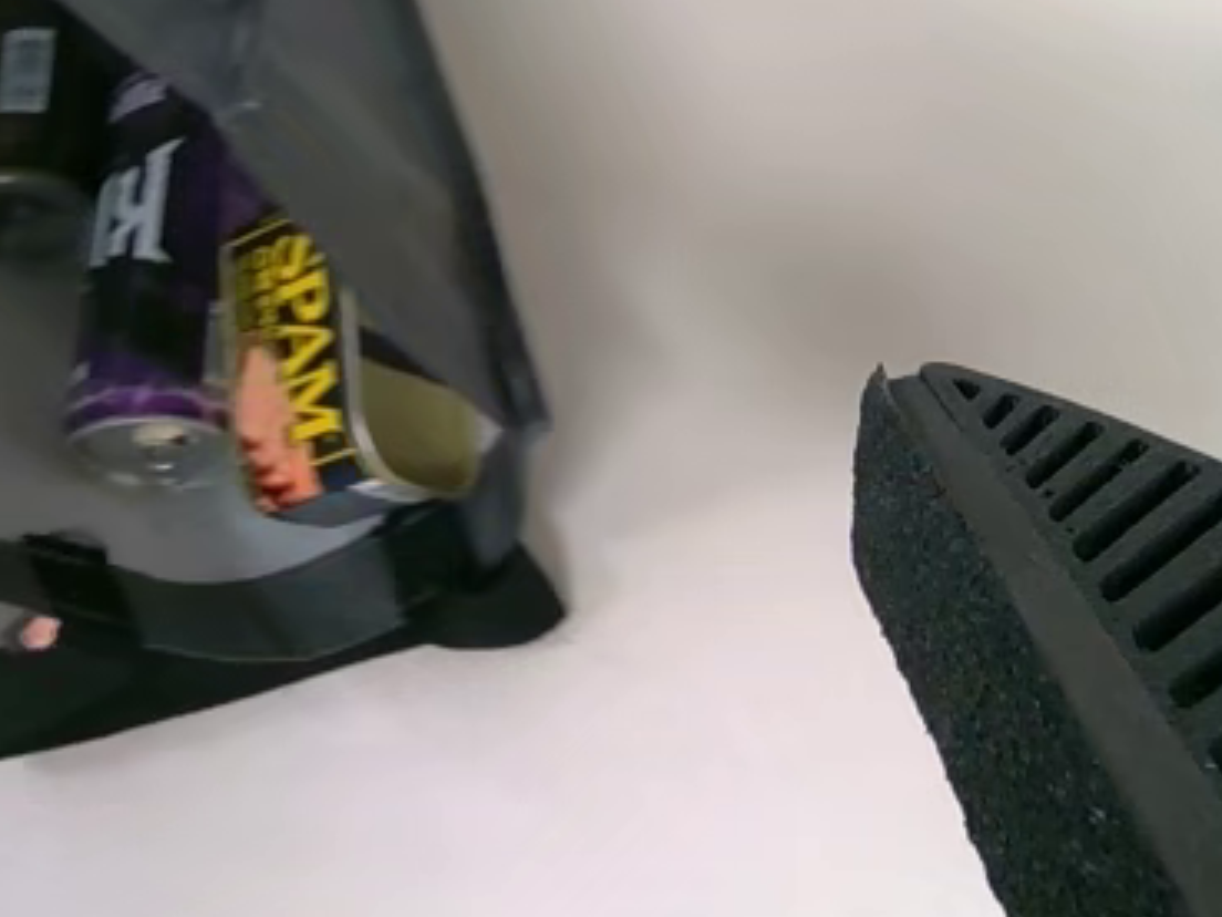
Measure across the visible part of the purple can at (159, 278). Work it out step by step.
True size ≈ 4.0 cm
Endpoints: (86, 279), (219, 278)
Size in the image = √((219 − 86)² + (279 − 278)²) = 133 px
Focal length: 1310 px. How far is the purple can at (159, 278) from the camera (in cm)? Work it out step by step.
Distance = focal length × true size / size in the image = 1310 × 4.0 / 133 = 39.4 cm
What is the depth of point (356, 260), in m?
0.286
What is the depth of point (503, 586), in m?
0.369
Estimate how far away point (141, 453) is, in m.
0.378
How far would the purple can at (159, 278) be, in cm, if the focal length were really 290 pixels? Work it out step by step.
Distance = focal length × true size / size in the image = 290 × 4.0 / 133 = 8.7 cm
